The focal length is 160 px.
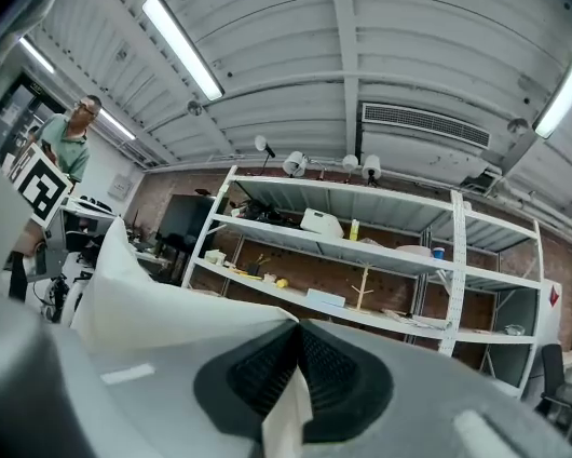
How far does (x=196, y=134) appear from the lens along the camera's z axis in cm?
246.8

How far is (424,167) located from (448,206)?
78.4 centimetres

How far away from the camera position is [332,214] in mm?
1602

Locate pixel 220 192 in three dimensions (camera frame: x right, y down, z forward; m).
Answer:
(-0.615, -0.343, 1.487)

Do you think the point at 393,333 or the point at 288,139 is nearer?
the point at 393,333

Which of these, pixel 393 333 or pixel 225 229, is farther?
pixel 225 229

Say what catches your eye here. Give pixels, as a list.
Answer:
- cloth (281, 430)

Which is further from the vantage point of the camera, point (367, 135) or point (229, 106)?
point (229, 106)

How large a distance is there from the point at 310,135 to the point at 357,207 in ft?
3.997

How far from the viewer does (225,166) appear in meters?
2.555

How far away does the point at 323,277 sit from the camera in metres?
1.535

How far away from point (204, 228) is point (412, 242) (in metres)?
1.983

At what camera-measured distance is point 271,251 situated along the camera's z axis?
5.938 ft

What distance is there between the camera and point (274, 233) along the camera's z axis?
50.88 inches

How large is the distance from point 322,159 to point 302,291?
1.530 meters

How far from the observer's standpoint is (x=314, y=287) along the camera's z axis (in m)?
1.523

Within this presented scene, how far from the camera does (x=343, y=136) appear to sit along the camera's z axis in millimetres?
1754

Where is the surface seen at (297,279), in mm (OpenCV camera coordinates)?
(112, 512, 1608)
